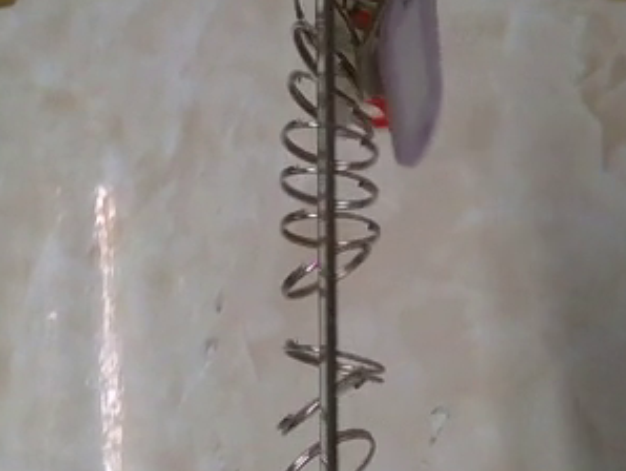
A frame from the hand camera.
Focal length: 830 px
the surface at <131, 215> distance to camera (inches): 12.1
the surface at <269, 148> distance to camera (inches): 12.2
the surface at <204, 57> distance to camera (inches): 12.9
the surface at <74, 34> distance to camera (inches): 13.4
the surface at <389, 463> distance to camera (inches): 10.4
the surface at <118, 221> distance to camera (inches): 12.1
